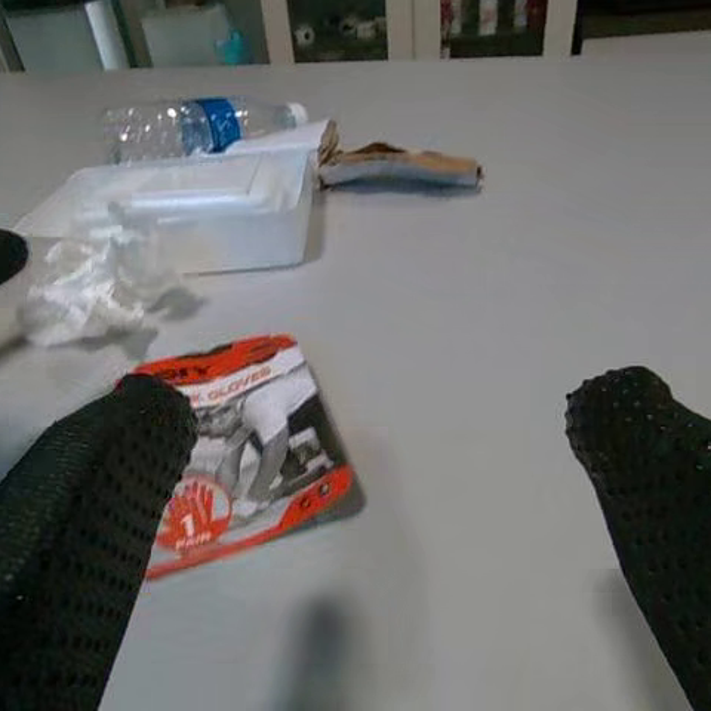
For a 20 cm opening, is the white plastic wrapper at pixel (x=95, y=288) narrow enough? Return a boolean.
True
